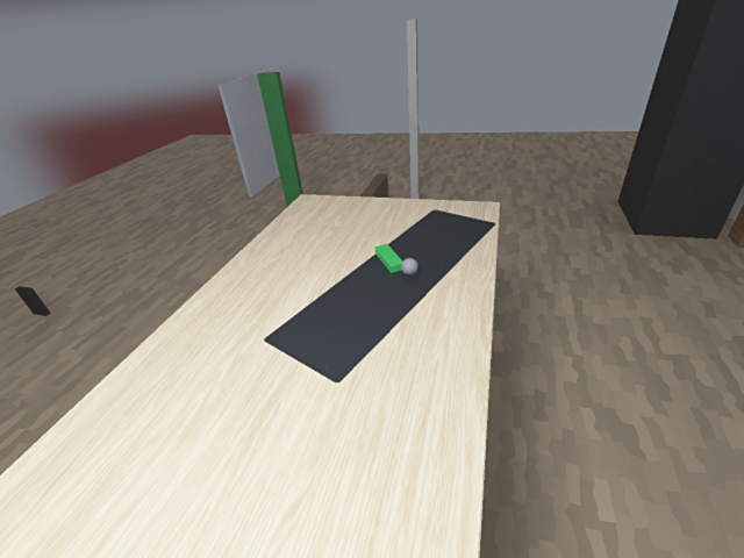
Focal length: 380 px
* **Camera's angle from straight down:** 55°
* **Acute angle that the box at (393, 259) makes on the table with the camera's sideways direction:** 69°
